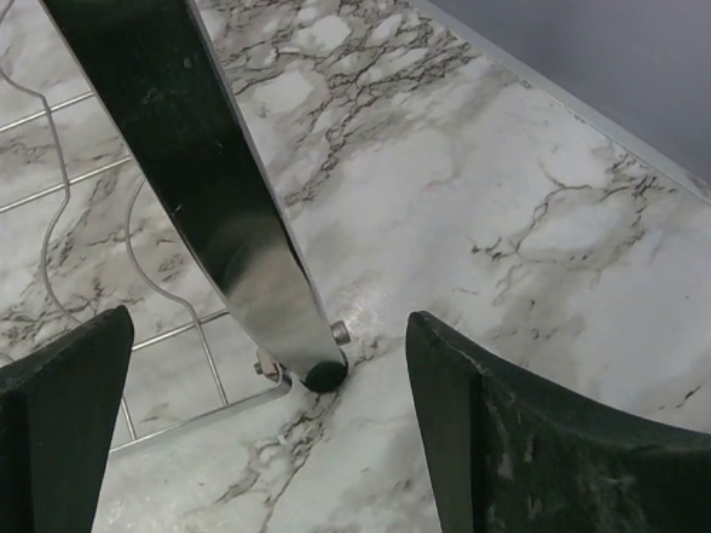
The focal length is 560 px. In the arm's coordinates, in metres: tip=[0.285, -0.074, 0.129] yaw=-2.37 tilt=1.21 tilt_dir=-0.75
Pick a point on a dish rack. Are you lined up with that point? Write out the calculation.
Dish rack: at (14, 140)
Spot straight below the gripper: (264, 328)
Error right in the image ≈ -0.166 m
Error up in the image ≈ 0.138 m
Image right, in the arm's axes = (cos(yaw), sin(yaw)) = (cos(-2.37), sin(-2.37)) = (-0.717, -0.697)
Image up, in the arm's axes = (-sin(yaw), cos(yaw)) = (0.697, -0.717)
Move = error right × image right + error up × image up = -0.166 × (-0.717, -0.697) + 0.138 × (0.697, -0.717) = (0.215, 0.017) m
Target = tip + move = (0.285, -0.074) + (0.215, 0.017) = (0.500, -0.057) m
Length of the move = √(0.215² + 0.017²) = 0.216 m
Lined up (within 0.02 m)? 0.216 ≥ 0.02, so no
